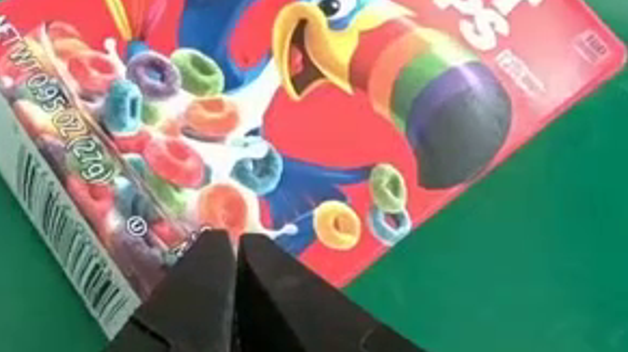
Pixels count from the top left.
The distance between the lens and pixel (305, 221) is 11.5 cm.
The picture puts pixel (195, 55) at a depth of 11.9 cm.
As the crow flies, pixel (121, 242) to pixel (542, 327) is 10.1 cm.
